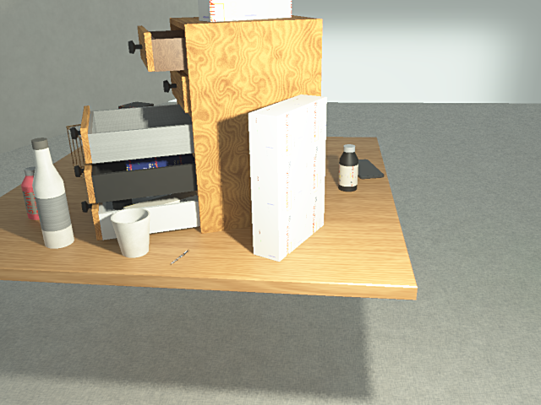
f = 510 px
1. The phone seen at (368, 170) or the box seen at (286, 174), which one's closer?
box
2. The spot at (183, 198) or the spot at (493, 288), which one's closer?
spot at (183, 198)
3. The bottle seen at (51, 198) or the spot at (131, 26), which one's closer?
bottle seen at (51, 198)
4. The spot at (510, 279) or the spot at (304, 390), which one's closer?
spot at (304, 390)
5. The spot at (182, 255) is how far from the camera, in feet?
3.4
